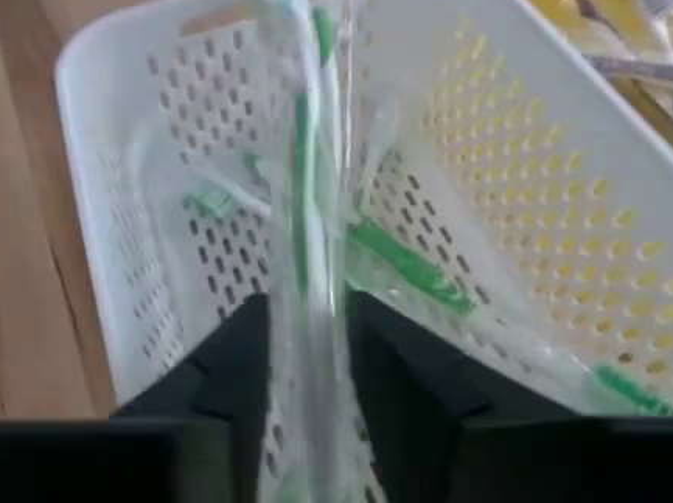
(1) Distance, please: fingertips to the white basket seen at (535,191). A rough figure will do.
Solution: 112 millimeters
